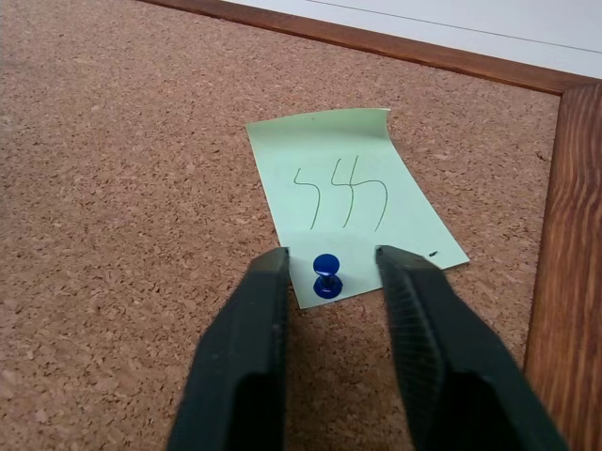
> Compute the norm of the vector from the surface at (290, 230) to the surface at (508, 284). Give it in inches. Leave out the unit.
2.6
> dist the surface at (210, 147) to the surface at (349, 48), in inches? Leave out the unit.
3.9
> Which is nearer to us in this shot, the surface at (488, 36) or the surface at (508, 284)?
surface at (508, 284)
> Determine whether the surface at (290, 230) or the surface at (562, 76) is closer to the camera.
surface at (290, 230)
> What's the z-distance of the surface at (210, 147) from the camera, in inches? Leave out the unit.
5.5
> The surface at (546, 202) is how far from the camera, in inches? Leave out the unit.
4.9
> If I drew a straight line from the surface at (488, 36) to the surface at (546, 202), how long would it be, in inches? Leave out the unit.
5.6
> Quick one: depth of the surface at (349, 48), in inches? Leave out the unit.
7.4
